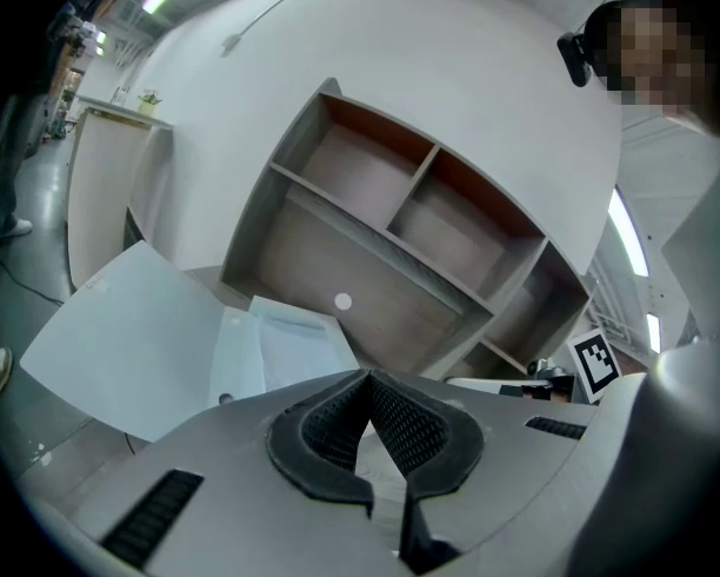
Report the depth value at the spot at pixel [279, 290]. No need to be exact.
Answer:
0.54 m
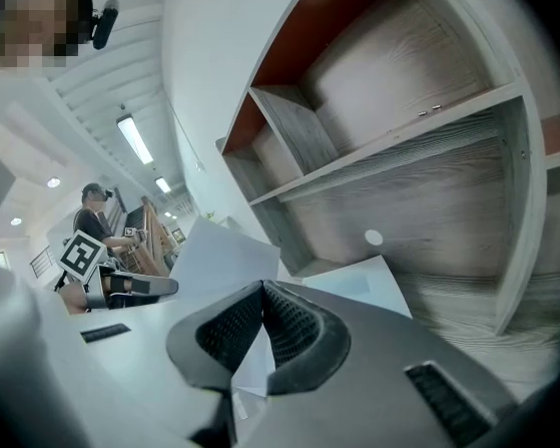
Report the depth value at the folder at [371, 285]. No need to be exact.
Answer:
0.32 m
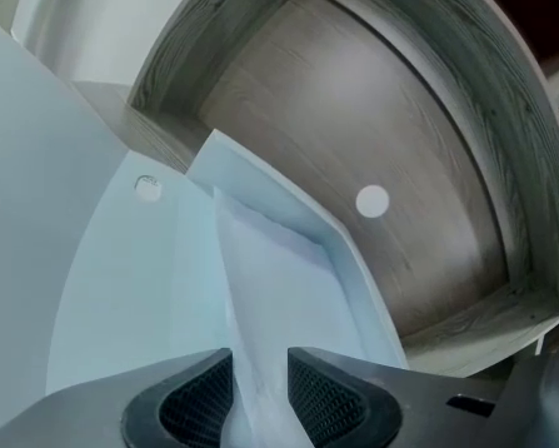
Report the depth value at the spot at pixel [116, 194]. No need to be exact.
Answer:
0.10 m
